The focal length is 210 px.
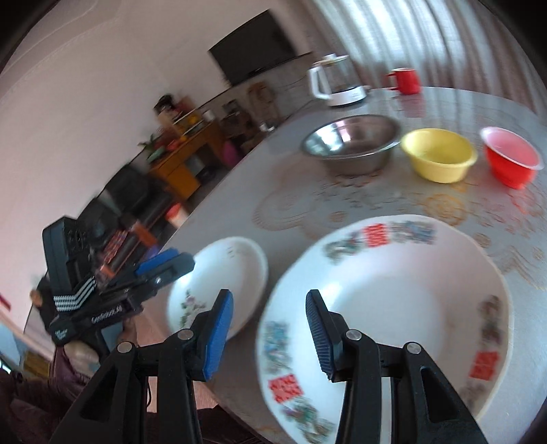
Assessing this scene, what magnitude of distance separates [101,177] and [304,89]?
277.1 cm

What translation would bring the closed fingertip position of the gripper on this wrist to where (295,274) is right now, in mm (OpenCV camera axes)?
(22, -6, 49)

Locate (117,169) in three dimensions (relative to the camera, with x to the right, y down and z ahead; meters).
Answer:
(-2.105, -0.963, 2.267)

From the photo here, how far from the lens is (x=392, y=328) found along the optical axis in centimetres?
13.8

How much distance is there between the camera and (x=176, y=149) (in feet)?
7.963

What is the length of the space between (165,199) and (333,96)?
7.730ft

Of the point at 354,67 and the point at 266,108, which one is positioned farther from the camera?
the point at 266,108

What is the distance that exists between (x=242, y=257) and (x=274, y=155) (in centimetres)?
31.0

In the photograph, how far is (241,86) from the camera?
6.609ft

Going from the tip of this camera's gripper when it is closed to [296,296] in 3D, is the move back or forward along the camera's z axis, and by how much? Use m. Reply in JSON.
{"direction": "forward", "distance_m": 0.040}

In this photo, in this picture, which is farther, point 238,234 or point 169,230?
point 169,230

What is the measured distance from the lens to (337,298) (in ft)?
0.588

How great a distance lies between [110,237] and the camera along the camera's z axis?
2.145 metres

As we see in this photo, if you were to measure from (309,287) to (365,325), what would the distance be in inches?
2.37

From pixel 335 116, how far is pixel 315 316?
595mm

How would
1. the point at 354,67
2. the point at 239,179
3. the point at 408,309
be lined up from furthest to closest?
the point at 354,67 > the point at 239,179 > the point at 408,309

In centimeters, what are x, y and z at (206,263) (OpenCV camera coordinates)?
(-8.8, 3.5, 28.6)

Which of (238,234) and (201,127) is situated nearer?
(238,234)

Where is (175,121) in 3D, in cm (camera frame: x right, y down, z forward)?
(-139.2, -175.9, 257.0)

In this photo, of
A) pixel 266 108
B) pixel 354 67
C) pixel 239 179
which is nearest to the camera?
pixel 239 179

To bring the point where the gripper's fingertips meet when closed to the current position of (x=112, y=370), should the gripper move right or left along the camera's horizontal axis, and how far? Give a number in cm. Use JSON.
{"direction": "left", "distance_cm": 5.7}

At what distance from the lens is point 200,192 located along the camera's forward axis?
2795 millimetres

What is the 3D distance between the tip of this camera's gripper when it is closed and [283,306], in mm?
41

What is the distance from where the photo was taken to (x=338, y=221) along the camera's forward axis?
0.823ft

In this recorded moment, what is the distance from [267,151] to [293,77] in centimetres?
181.9

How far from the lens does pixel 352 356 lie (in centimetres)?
6.6

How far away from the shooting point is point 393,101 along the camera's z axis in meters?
0.441
